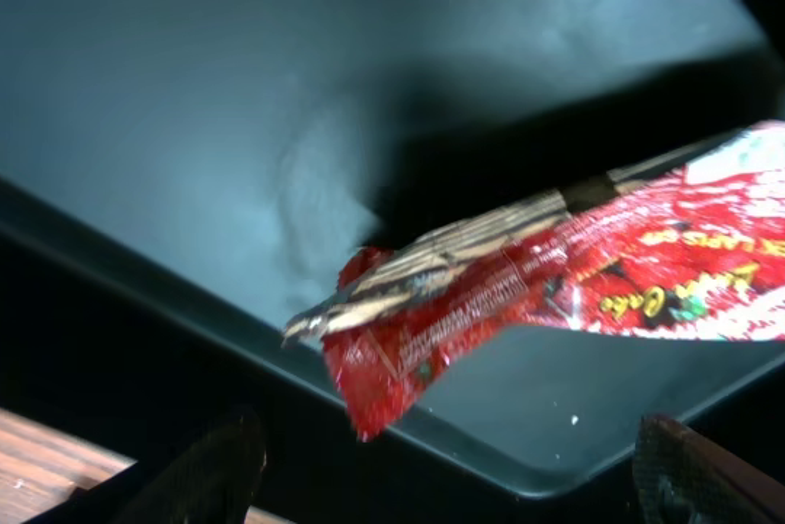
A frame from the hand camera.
range to the red snack wrapper at column 742, row 253 from gripper tips: 8 cm.
